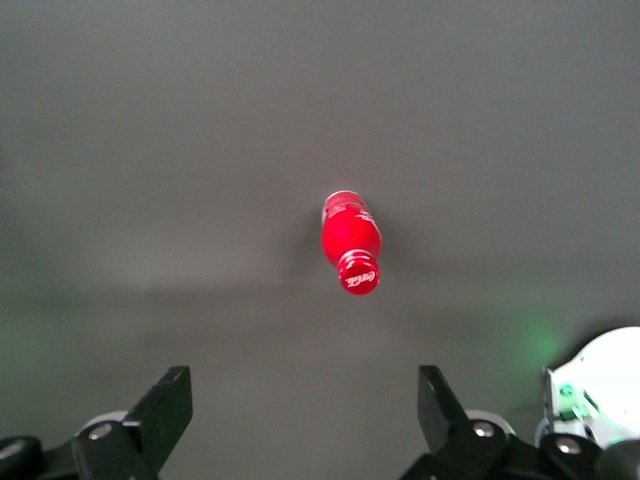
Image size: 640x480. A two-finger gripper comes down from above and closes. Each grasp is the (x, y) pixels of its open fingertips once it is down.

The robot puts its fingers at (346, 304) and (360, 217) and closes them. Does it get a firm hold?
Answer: Yes

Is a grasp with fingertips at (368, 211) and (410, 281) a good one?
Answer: No

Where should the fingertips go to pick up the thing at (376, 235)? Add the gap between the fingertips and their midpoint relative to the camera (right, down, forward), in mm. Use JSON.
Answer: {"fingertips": [[322, 294], [396, 232]], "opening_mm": 74, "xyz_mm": [26, 18, 291]}

